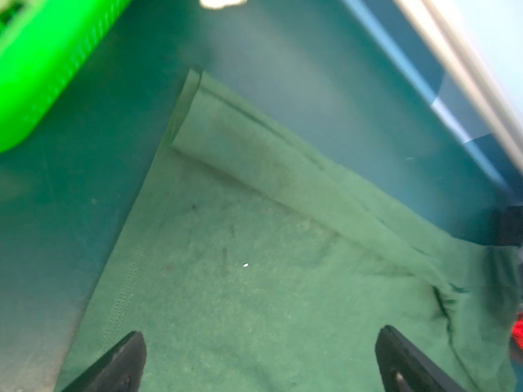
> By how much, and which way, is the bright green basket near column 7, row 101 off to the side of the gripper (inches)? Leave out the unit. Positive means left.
+3.3
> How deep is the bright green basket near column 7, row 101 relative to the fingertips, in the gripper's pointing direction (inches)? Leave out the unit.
0.9
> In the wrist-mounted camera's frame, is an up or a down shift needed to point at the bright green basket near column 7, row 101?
up
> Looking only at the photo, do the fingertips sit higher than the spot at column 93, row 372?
yes
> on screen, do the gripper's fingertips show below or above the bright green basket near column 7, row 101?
below
